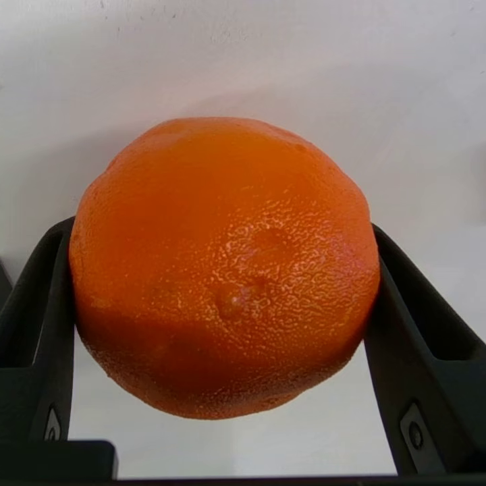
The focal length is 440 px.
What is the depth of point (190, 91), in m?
0.140
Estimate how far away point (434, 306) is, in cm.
9.0
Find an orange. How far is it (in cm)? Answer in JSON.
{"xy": [223, 254], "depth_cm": 7.9}
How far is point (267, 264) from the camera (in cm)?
8.0
